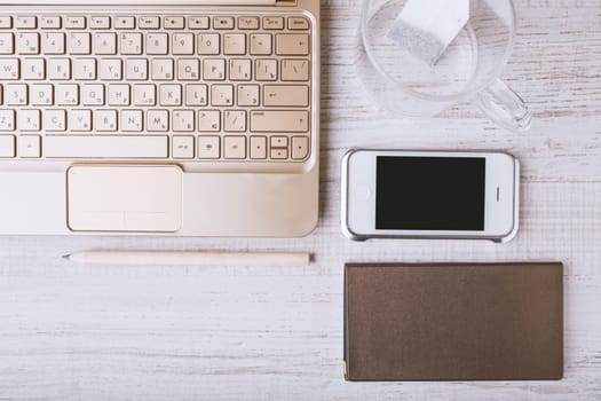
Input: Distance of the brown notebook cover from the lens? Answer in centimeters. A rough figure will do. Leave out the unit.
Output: 58
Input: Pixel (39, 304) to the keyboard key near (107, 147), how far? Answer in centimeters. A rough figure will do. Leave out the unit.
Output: 12
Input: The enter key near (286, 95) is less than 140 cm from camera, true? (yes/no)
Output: Yes.
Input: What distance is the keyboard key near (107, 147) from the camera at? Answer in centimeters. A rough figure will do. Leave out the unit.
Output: 56
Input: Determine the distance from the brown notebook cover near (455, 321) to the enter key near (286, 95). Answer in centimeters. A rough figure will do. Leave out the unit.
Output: 19
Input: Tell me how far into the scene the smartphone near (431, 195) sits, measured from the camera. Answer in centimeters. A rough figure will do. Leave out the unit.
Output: 58
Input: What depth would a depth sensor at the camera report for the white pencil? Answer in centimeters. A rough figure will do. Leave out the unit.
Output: 58
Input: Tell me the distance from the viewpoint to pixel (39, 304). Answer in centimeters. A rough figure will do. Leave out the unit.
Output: 59
